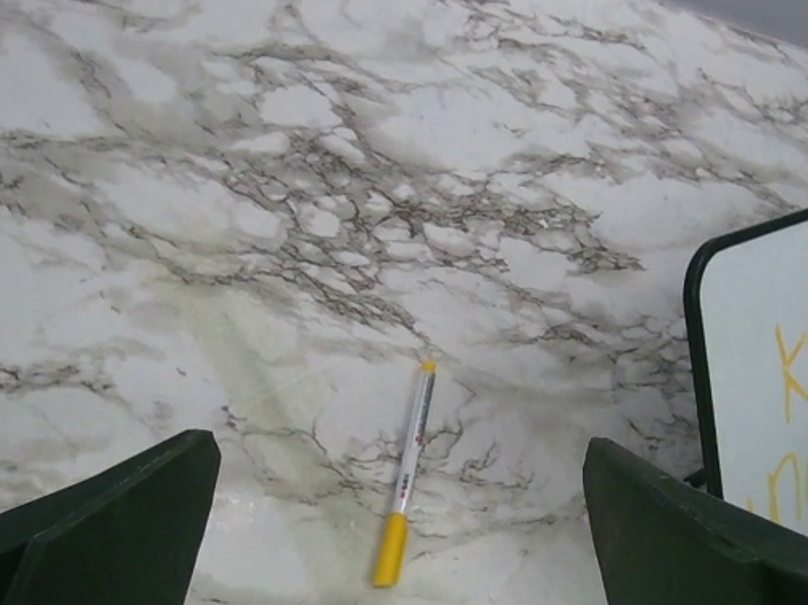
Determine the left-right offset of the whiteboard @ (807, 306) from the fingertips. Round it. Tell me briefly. Best guess: 8 inches right.
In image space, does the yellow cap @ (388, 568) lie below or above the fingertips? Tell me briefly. The yellow cap @ (388, 568) appears below the fingertips in the photo.
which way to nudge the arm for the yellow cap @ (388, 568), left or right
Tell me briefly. left
